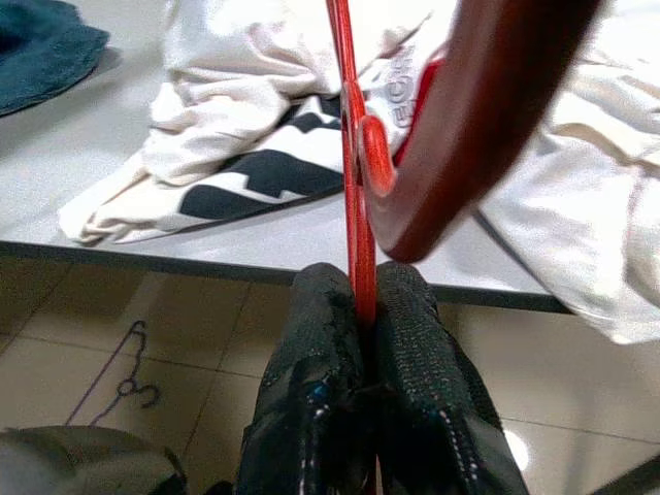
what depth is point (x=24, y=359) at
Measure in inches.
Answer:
38.7
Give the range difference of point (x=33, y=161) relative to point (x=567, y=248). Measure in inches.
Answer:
4.4
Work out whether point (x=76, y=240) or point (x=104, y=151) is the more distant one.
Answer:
point (x=104, y=151)
